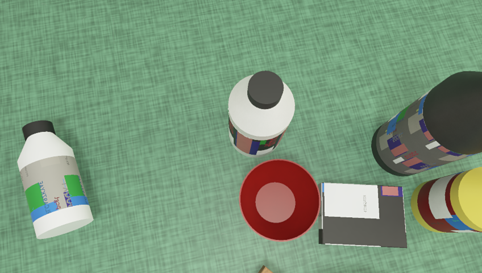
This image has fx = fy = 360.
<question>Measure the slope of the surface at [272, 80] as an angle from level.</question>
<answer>around 0°</answer>
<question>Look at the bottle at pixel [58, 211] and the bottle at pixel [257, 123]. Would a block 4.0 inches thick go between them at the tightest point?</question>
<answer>yep</answer>
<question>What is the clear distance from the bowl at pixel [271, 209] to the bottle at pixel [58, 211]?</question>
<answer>around 6.0 inches</answer>
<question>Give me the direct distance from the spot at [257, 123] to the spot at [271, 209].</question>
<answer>around 4.9 inches</answer>
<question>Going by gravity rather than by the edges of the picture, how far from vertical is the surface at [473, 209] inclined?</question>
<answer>around 33°</answer>
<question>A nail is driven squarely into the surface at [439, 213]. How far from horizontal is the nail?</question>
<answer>around 0°</answer>
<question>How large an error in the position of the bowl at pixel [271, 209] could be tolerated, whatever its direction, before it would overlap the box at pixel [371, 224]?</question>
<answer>around 0.6 inches</answer>
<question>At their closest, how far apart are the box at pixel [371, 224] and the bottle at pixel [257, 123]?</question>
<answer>around 2.5 inches</answer>
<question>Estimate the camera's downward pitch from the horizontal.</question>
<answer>around 75°</answer>
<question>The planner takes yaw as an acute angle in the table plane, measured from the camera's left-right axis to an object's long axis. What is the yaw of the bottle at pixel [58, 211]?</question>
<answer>around 68°</answer>
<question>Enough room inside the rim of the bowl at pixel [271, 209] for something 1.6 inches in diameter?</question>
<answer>yep</answer>
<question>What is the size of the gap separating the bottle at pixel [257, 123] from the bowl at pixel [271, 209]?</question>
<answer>around 0.5 inches</answer>
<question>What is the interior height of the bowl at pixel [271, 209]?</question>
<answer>around 1.5 inches</answer>
